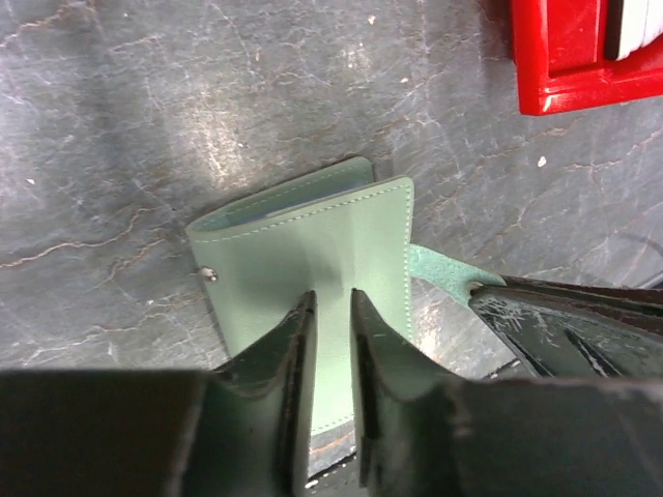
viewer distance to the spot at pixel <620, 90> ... 145 mm
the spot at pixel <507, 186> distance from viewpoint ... 217 mm
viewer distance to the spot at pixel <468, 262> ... 223 mm
